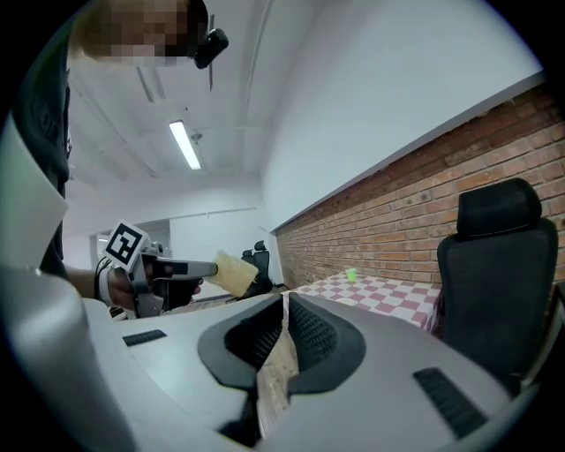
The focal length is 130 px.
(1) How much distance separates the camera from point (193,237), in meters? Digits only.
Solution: 3.045
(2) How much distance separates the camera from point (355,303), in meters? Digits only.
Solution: 0.589
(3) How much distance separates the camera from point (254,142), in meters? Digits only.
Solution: 2.556
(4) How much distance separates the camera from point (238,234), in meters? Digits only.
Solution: 3.362
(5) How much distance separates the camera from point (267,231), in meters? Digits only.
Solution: 3.557
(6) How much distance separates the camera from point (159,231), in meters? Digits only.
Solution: 2.912
